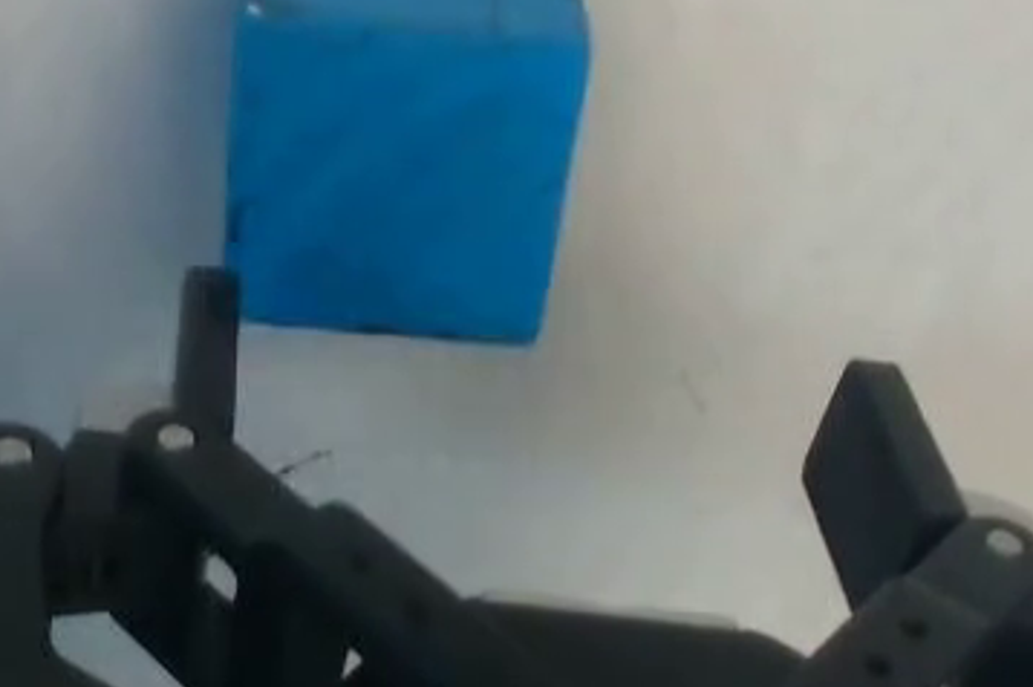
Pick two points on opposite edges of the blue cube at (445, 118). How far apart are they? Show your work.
Real size ≈ 4.7 cm
Edge pixels: (231, 100), (576, 130)
Size in pixels = √((576 − 231)² + (130 − 100)²) = 346 px
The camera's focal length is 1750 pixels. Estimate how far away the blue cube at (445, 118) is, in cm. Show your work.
Depth = focal length × real size / size in pixels = 1750 × 4.7 / 346 = 23.8 cm
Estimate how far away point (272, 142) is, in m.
0.242
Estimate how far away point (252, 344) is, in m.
0.330
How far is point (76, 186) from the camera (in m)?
0.309
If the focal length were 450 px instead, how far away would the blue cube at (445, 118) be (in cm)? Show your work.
Depth = focal length × real size / size in pixels = 450 × 4.7 / 346 = 6.1 cm
